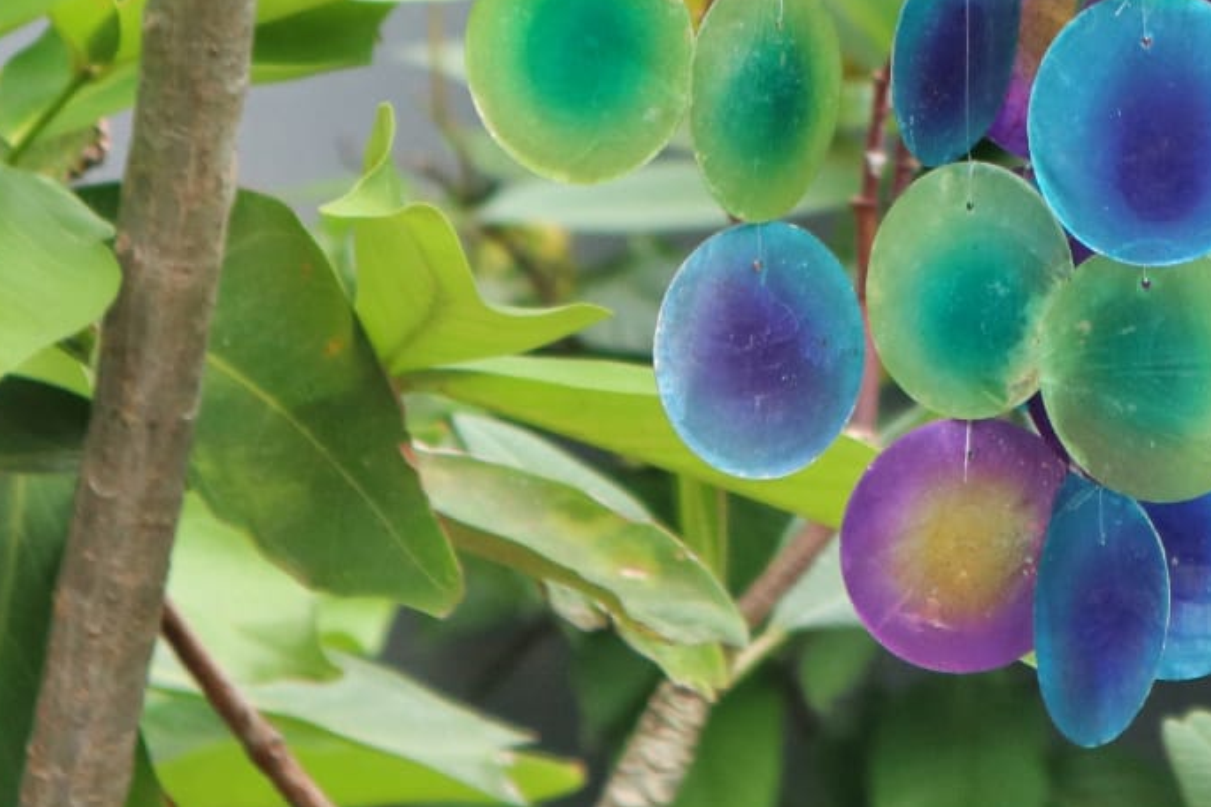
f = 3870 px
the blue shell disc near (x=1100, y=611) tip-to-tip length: 2 inches
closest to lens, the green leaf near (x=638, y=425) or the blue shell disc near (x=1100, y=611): the blue shell disc
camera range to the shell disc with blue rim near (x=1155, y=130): 27 inches
